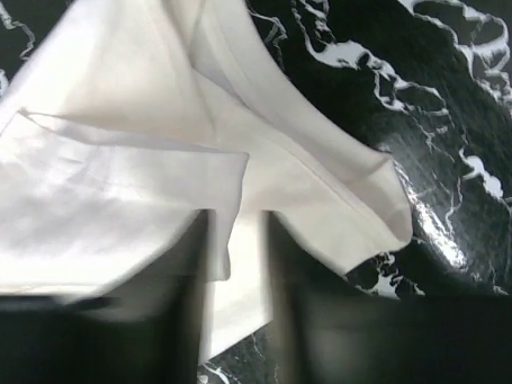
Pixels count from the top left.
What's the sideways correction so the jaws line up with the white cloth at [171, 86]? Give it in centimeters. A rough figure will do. Should be 4 cm left.
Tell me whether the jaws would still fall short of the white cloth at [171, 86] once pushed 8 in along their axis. no
